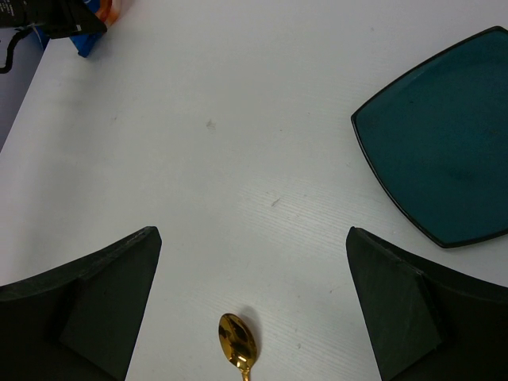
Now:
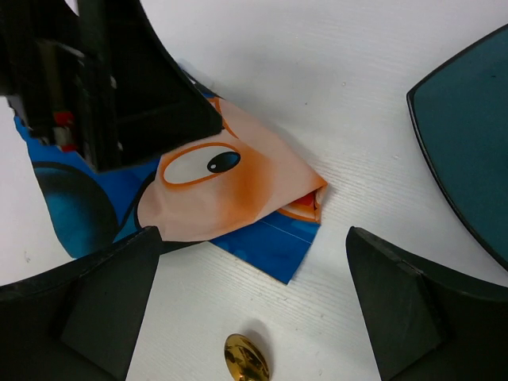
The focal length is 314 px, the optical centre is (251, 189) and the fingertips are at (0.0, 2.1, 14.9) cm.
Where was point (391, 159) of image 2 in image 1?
[345, 172]
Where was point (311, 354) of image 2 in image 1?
[292, 331]
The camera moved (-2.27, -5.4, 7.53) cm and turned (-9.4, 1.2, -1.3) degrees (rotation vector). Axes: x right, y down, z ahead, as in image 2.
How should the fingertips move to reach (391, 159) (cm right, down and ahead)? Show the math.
Match in image 1: (345, 172)
Lens distortion: small
Corrected for the turn = (345, 172) rotated by (9.4, -1.2, 1.3) degrees = (341, 122)
Disparity in x = 341 - 391 = -50 px
Pixels from centre = 341 - 251 = 90 px
Depth = (focal length * move right - pixels from centre * move ahead) / disparity = (314 * (-2.27) - 90 * 7.53) / (-50) = (-712.78 - 677.7) / (-50) = -1390.48 / (-50) = 27.8 cm
Right of the camera = (x - centre x) * depth / focal length = (391 - 251) * 27.8 / 314 = 12.4 cm
Down from the camera = (y - centre y) * depth / focal length = (159 - 189) * 27.8 / 314 = -2.7 cm
From the fingertips = (right, down, depth) - fingertips = (12.4, -2.7, 27.8) - (0.0, 2.1, 14.9) = (12.4, -4.8, 12.9) cm
Between the fingers? no
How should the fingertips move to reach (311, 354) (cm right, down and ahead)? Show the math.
Match in image 1: (292, 331)
Lens distortion: small
Corrected for the turn = (292, 331) rotated by (9.4, -1.2, 1.3) degrees = (281, 273)
Disparity in y = 273 - 354 = -81 px
Pixels from centre = 273 - 189 = 84 px
Depth = (focal length * move down - pixels from centre * move ahead) / disparity = (314 * (-5.4) - 84 * 7.53) / (-81) = (-1695.6 - 632.52) / (-81) = -2328.12 / (-81) = 28.7 cm
Right of the camera ~ 5.6 cm
Down from the camera ~ 15.2 cm
From the fingertips = (right, down, depth) - fingertips = (5.6, 15.2, 28.7) - (0.0, 2.1, 14.9) = (5.6, 13.1, 13.8) cm
Between the fingers? no
